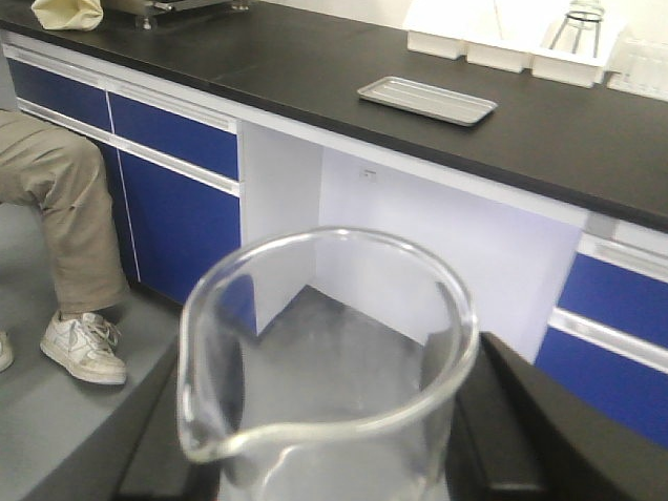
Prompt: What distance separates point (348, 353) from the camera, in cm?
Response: Roughly 14.0 cm.

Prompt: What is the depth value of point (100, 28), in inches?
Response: Approximately 50.6 in.

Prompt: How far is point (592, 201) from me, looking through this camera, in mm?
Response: It's roughly 737 mm from the lens.

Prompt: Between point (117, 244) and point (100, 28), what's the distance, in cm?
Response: About 54.7 cm.

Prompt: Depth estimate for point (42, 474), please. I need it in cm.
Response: It's about 115.9 cm away.

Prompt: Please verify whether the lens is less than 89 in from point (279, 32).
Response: Yes.

